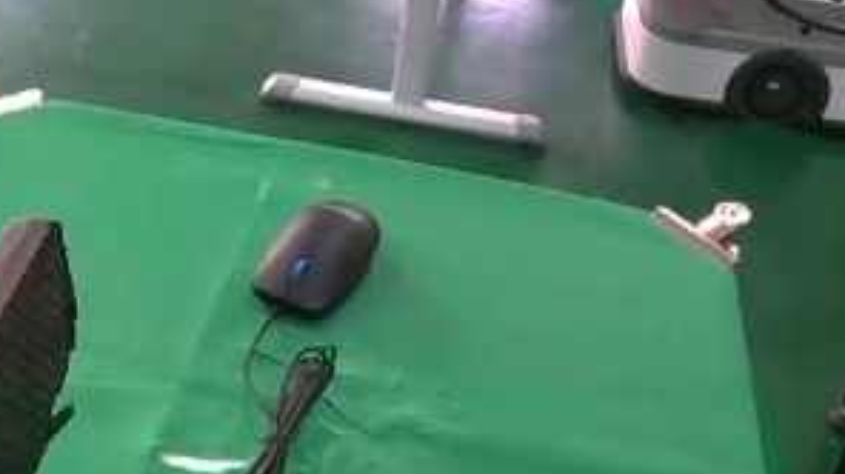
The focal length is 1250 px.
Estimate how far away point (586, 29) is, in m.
2.456
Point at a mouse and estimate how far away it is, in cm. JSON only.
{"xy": [318, 255], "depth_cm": 77.5}
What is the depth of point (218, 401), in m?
0.695
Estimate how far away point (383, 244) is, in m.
0.826
